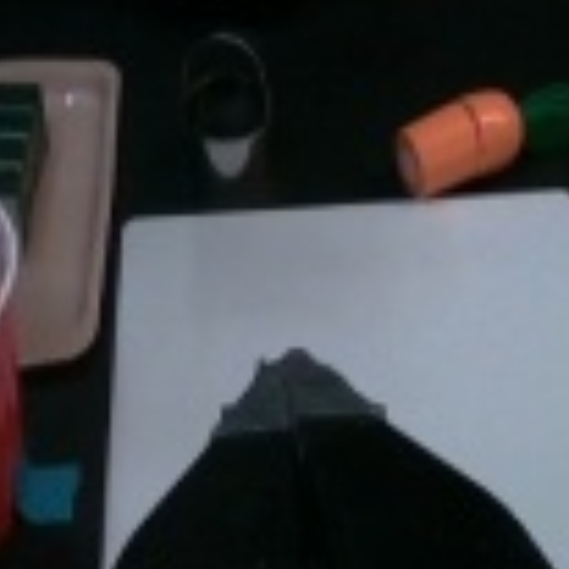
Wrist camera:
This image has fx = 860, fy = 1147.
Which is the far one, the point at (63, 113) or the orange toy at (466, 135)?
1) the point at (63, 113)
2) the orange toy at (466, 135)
1) the point at (63, 113)
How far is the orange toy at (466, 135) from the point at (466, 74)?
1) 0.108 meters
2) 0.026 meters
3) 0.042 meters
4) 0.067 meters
1) 0.108 meters
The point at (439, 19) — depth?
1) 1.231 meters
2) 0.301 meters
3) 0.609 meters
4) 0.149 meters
3) 0.609 meters
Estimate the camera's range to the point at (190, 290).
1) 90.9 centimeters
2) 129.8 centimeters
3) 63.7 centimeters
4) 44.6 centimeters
4) 44.6 centimeters
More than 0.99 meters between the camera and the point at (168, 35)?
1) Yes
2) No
2) No
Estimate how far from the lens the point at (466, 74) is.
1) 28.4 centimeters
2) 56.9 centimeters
2) 56.9 centimeters
